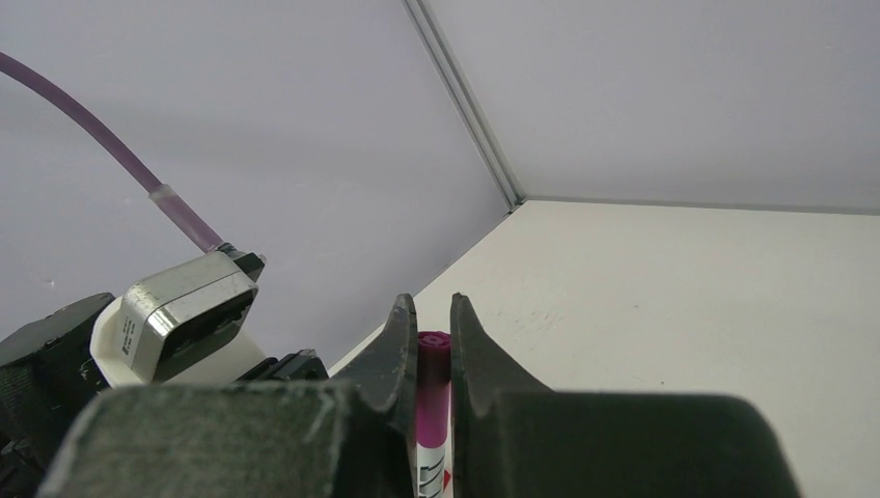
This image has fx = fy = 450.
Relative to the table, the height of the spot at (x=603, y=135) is 3.8 inches.
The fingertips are 9.7 inches off the table.
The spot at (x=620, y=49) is 8.0 inches above the table.
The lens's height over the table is 12.5 inches.
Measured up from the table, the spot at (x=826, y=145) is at 2.3 inches.
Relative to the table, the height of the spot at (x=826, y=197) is 0.0 inches.
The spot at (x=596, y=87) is 6.5 inches above the table.
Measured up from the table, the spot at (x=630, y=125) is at 4.2 inches.
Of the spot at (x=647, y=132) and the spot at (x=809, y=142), the spot at (x=647, y=132) is higher.
